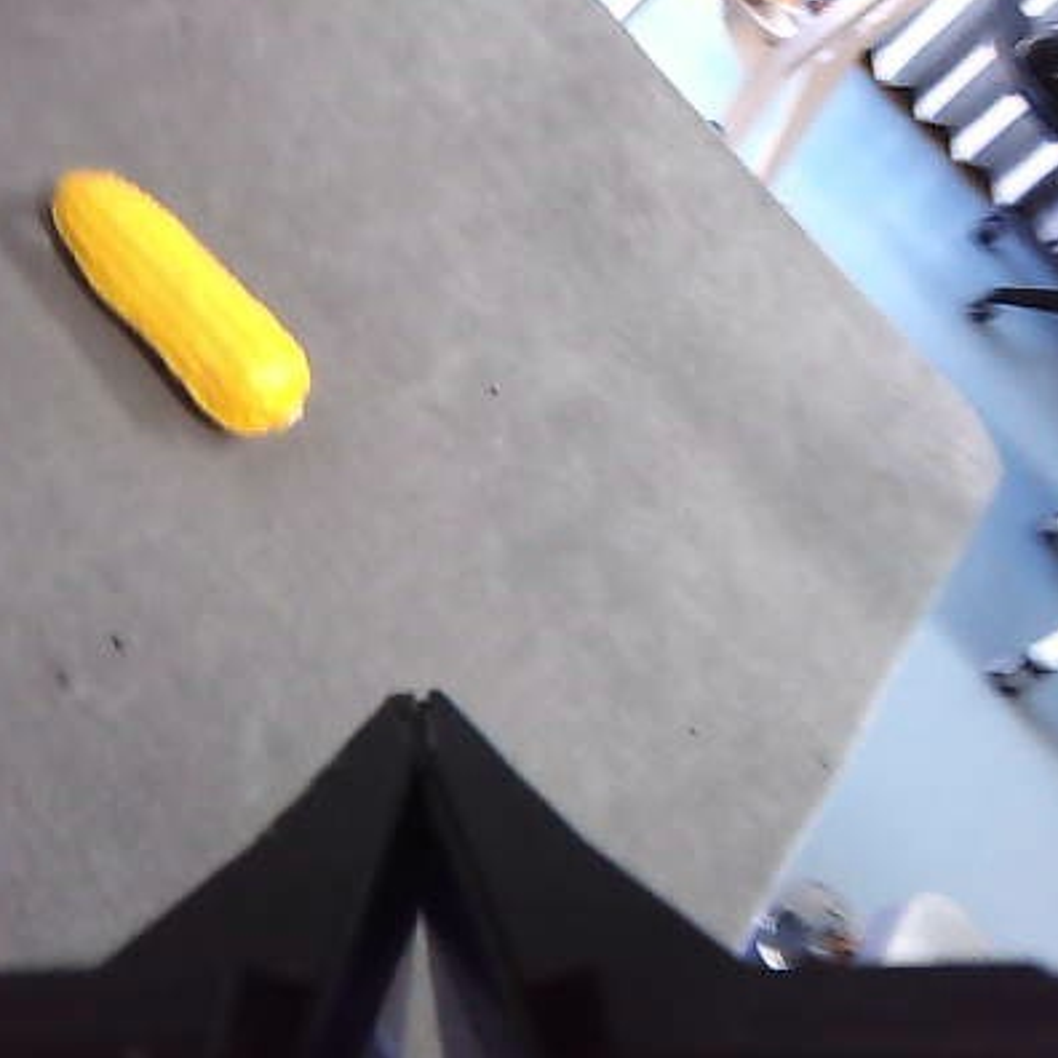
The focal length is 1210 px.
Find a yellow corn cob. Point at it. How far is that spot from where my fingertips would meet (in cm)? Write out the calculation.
Where the fingertips would meet: pixel (424, 779), depth ≈ 12.3 cm
Yellow corn cob: pixel (231, 354), depth ≈ 47.4 cm
Forward = object depth - fingertip depth = 47.4 - 12.3 = 35.1 cm
Right of the fingertips ≈ -7.3 cm
Down from the fingertips ≈ -8.2 cm
Straight-line distance = √(forward² + right² + down²) = √(35.1² + (-7.3)² + (-8.2)²) = 36.8 cm
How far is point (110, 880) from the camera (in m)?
0.394
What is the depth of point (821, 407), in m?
0.757
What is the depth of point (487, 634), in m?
0.526
